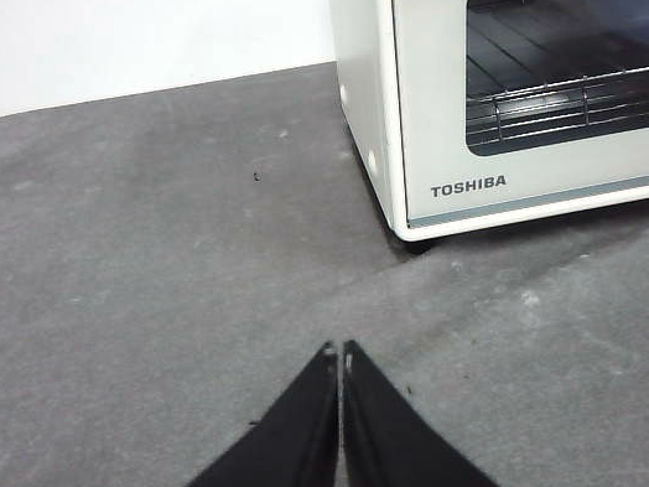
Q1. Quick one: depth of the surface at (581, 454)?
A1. Roughly 228 millimetres

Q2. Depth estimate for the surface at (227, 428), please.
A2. Roughly 261 millimetres

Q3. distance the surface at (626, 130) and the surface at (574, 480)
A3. Roughly 186 millimetres

